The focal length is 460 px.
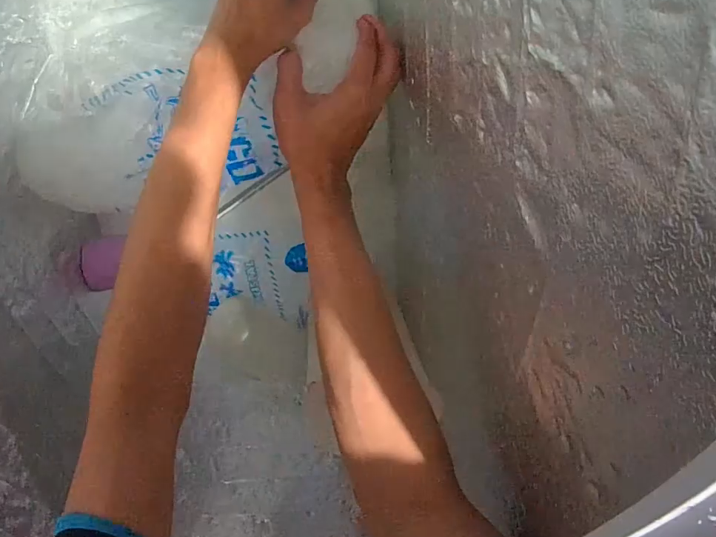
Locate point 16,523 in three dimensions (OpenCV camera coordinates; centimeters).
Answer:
(-29.1, 24.0, 27.3)

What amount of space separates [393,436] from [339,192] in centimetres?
20.2

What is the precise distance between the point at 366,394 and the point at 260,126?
0.799 feet

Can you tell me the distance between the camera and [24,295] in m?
0.366

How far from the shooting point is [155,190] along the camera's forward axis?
28.9 cm

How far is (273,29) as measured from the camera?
325 mm

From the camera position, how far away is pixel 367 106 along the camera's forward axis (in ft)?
1.238

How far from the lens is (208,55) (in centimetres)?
31.4

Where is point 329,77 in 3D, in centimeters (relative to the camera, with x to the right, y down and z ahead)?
(-2.3, -15.9, 35.9)

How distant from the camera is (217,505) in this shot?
1.674ft

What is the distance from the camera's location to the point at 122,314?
0.278 meters

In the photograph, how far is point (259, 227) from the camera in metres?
0.561

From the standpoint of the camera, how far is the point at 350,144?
381 mm

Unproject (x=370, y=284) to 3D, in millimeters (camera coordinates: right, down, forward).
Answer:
(10, 13, 365)
